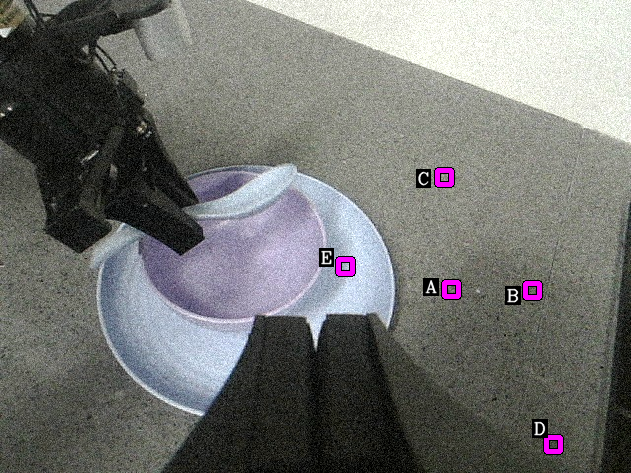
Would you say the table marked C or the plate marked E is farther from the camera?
the table
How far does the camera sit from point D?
35.1 centimetres
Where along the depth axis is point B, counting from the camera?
43.3 centimetres
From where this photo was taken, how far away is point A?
42.2 centimetres
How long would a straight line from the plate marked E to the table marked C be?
16.6 centimetres
